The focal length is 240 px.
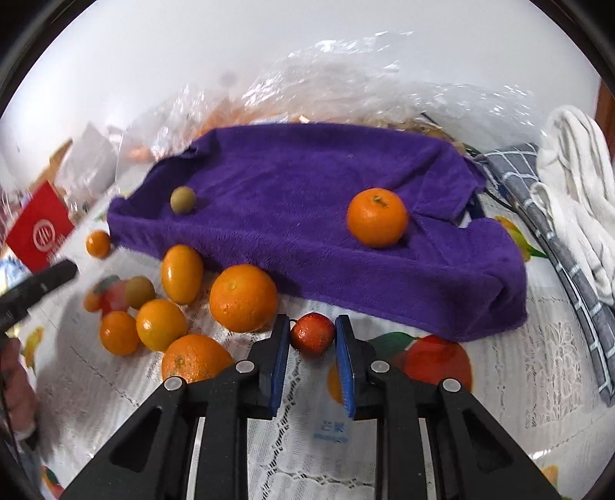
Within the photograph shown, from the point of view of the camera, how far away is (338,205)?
0.646 ft

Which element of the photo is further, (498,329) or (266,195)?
(266,195)

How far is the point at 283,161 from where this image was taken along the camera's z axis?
0.843ft

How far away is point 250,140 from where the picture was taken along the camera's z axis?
11.11 inches

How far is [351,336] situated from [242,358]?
6.8cm

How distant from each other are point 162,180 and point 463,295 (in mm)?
303

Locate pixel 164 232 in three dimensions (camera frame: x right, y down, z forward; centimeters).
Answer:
(-11.0, -2.2, 15.1)

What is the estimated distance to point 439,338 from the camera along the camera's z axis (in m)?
0.12

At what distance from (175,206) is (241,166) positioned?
3.90 inches

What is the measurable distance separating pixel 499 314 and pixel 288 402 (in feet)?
0.44

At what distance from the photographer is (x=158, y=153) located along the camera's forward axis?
30.7 cm

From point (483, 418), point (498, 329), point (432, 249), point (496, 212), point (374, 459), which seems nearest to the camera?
point (483, 418)

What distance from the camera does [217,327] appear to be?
138 mm

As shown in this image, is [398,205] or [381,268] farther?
[398,205]

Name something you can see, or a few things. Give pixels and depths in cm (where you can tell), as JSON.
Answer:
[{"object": "table", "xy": [538, 365]}, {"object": "small red fruit", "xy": [312, 337], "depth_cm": 10.4}, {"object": "purple towel", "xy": [308, 215], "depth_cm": 19.2}, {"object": "grey checked cloth", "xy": [538, 215]}, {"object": "red box", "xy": [40, 231]}, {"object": "small green fruit", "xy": [183, 199], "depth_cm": 19.7}]

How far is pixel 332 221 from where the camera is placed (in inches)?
7.26

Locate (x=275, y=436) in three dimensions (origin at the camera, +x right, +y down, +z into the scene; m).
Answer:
(-0.019, 0.088, 0.095)

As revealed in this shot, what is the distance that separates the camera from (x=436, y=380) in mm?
105
